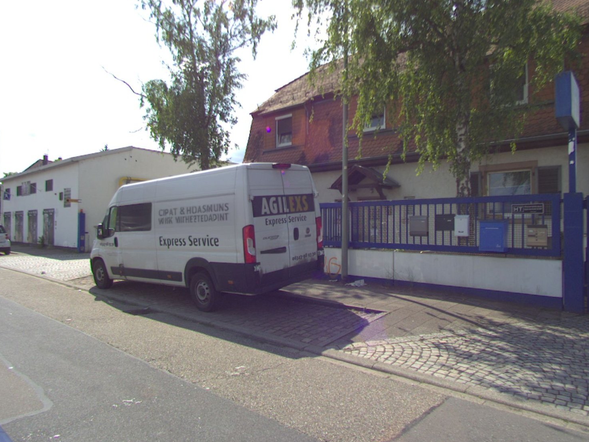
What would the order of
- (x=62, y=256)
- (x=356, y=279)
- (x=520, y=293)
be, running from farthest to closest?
(x=62, y=256)
(x=356, y=279)
(x=520, y=293)

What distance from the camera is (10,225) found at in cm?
2841

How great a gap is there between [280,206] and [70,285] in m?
7.17

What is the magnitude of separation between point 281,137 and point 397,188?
20.8ft

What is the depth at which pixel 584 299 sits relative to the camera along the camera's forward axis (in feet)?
21.2

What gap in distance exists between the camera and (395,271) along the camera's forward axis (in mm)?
8730

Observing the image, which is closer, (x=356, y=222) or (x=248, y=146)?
(x=356, y=222)

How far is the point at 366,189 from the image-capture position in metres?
13.6

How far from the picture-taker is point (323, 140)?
15699 millimetres

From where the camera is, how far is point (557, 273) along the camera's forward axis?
6.69 meters

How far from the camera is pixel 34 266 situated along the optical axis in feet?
51.8

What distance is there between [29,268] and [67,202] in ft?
20.0

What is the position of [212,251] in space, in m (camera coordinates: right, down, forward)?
(-1.41, 0.51, 6.86)

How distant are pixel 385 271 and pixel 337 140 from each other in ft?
25.0

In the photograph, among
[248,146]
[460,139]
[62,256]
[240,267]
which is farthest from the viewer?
[62,256]

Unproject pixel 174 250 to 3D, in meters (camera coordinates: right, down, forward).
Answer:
(-2.29, 0.56, 7.63)

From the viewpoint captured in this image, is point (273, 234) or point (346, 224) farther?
point (346, 224)

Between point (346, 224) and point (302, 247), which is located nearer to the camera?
point (302, 247)

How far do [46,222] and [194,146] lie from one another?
1507cm

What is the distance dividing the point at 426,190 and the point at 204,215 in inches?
329

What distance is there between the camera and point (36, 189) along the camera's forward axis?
24.8m

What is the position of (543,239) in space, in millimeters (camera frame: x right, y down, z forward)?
(4235, 309, 6828)

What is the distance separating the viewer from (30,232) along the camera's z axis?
2553cm
